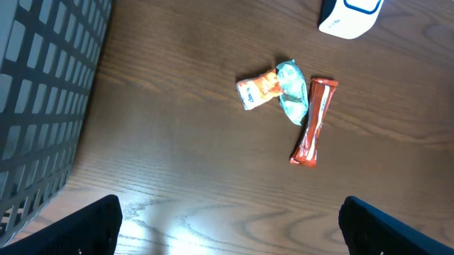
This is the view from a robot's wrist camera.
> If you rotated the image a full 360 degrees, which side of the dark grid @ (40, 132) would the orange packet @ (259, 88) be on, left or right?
Right
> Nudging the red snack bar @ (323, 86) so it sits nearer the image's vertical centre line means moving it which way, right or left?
Left
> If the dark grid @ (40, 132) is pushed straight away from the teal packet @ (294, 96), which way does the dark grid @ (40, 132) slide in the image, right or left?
Left
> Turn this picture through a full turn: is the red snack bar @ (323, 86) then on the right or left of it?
Right
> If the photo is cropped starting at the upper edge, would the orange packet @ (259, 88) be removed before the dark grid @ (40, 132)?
Yes
